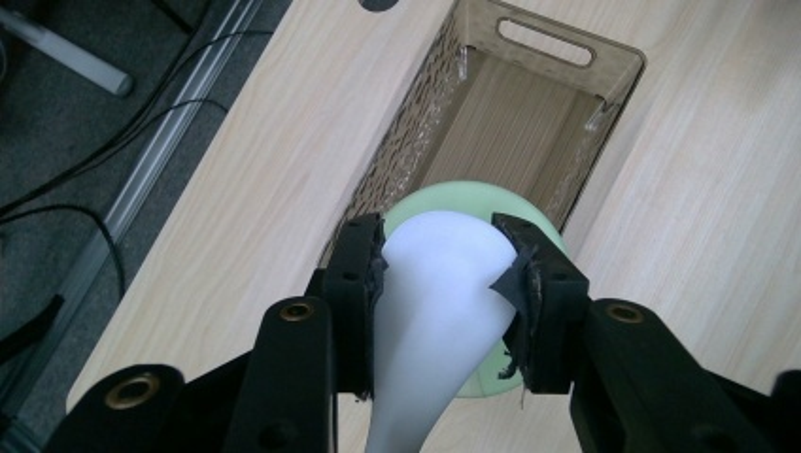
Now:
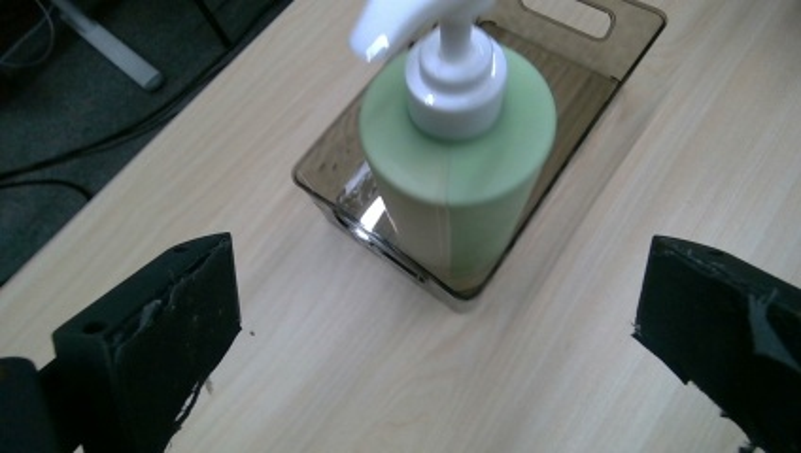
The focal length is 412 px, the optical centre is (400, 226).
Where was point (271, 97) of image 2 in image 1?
[268, 158]
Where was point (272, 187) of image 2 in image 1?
[292, 252]
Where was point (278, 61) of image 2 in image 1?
[266, 118]
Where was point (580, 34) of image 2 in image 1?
[563, 62]
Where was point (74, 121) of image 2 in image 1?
[56, 141]
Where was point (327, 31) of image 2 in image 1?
[308, 77]
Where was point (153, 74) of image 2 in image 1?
[122, 78]
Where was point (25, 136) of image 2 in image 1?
[13, 164]
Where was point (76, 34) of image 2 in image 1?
[27, 45]
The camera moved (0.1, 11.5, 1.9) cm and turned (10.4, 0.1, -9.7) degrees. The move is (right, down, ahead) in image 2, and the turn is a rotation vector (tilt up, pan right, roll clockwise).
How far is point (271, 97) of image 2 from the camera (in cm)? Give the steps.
Match in image 1: (268, 158)
Lens distortion: small
Corrected for the turn = (268, 158) rotated by (-10.4, -0.1, 9.7) degrees = (276, 212)
Disparity in y = 212 - 97 = 115 px
Pixels from centre = 212 - 226 = -14 px
Depth = (focal length * move down - pixels from centre * move ahead) / disparity = (412 * 11.5 - (-14) * 1.9) / 115 = (4738 - (-26.6)) / 115 = 4764.6 / 115 = 41.4 cm
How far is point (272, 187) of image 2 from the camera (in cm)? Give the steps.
Match in image 1: (292, 252)
Lens distortion: small
Corrected for the turn = (292, 252) rotated by (-10.4, -0.1, 9.7) degrees = (279, 309)
Disparity in y = 309 - 187 = 122 px
Pixels from centre = 309 - 226 = 83 px
Depth = (focal length * move down - pixels from centre * move ahead) / disparity = (412 * 11.5 - 83 * 1.9) / 122 = (4738 - 157.7) / 122 = 4580.3 / 122 = 37.5 cm
